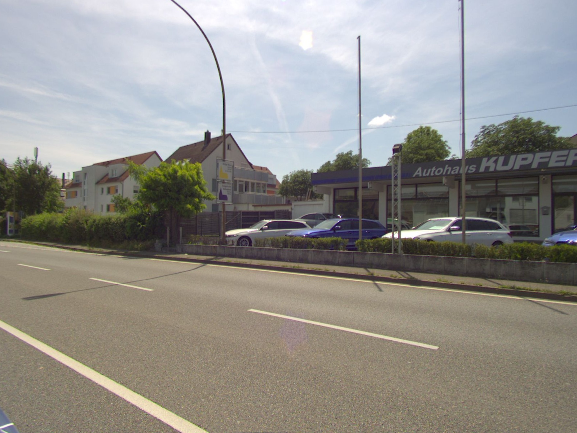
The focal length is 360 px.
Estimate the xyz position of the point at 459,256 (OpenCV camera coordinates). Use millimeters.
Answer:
(4235, 973, 9292)

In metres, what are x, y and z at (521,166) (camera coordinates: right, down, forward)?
(10.33, -2.14, 16.81)

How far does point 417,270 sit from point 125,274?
26.9ft

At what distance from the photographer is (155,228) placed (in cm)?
1861

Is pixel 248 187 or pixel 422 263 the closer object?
pixel 422 263

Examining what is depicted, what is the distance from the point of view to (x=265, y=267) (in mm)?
11234

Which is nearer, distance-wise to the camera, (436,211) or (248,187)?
(436,211)

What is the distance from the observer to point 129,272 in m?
10.9

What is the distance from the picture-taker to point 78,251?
1949cm

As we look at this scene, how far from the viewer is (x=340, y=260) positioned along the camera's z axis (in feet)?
36.8

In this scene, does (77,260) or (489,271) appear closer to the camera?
(489,271)

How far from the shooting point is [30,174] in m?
41.4

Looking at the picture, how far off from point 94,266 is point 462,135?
12.5m

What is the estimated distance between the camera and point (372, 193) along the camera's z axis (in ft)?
78.0

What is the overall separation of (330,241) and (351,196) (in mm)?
13603

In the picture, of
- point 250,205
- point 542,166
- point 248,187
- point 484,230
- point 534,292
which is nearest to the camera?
point 534,292

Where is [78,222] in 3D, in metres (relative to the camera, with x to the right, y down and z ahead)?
(-14.66, 0.41, 24.11)

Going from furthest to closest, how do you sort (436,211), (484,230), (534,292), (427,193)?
(436,211)
(427,193)
(484,230)
(534,292)

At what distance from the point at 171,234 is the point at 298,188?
39308 mm

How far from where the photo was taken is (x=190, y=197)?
1785 centimetres

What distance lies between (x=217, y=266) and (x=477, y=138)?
40122 mm

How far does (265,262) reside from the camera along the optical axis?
40.0 feet

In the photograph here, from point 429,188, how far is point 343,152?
99.5 feet
